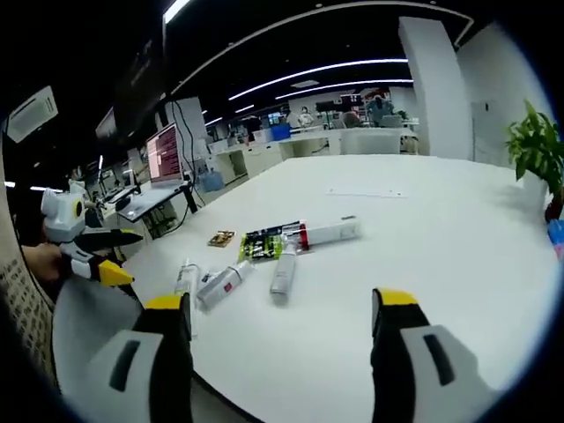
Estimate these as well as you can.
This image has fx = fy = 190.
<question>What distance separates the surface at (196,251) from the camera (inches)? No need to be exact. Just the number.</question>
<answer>17</answer>
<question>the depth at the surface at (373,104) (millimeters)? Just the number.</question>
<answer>3199</answer>
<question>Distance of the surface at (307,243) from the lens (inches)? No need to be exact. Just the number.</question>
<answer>14</answer>
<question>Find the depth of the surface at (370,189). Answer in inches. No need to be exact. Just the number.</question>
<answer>22</answer>
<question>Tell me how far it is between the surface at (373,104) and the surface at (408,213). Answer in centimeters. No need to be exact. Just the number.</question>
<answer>405</answer>
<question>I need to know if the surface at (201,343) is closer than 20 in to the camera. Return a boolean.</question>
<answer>true</answer>
